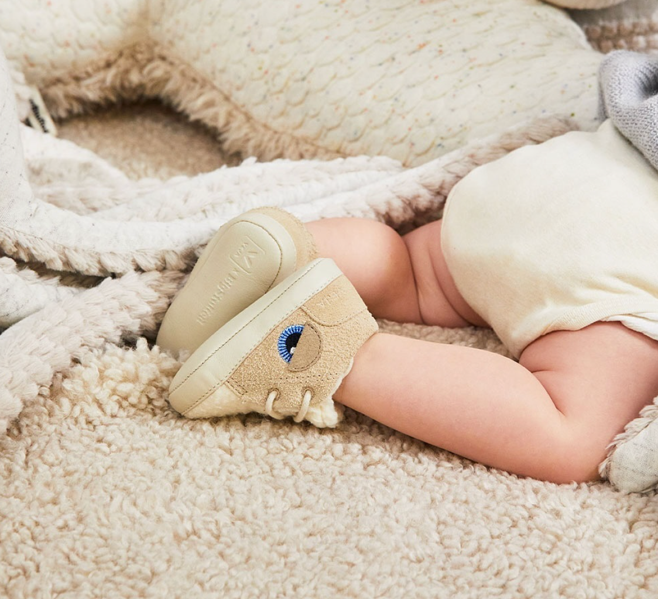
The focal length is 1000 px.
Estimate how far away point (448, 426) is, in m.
0.496
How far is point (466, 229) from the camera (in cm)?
56.4
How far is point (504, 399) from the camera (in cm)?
49.5
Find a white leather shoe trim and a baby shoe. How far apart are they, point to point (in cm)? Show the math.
White leather shoe trim: pixel (245, 334), depth ≈ 50.2 cm
Baby shoe: pixel (280, 351), depth ≈ 50.3 cm
Gap in the image plane ≈ 1.9 cm
Depth gap = 50.3 - 50.2 = 0.1 cm
Straight-line distance = sqrt(gap in the image plane^2 + depth gap^2) = sqrt(1.9^2 + 0.1^2) = 1.9 cm
